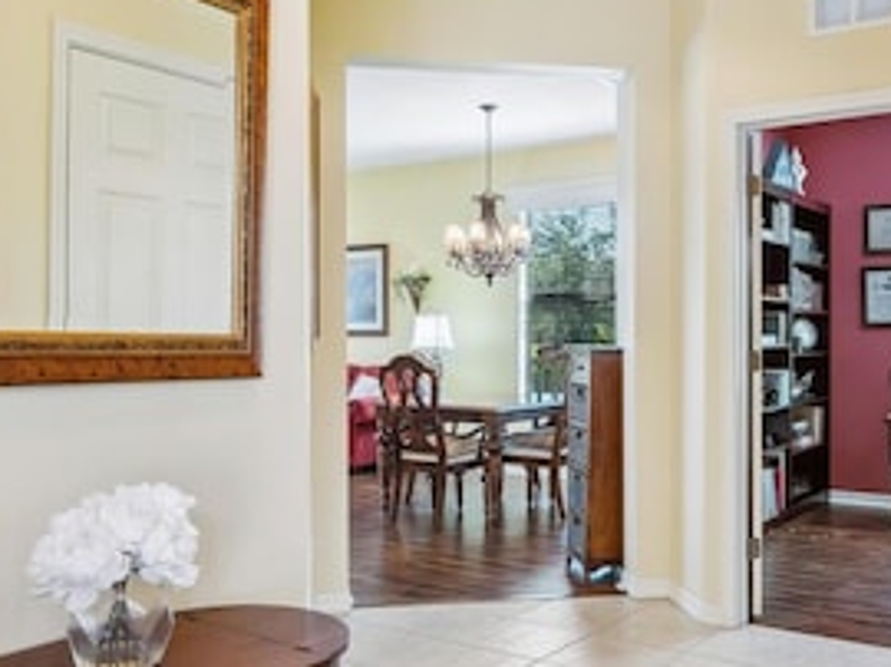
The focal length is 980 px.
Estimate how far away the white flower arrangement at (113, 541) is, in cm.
139.8
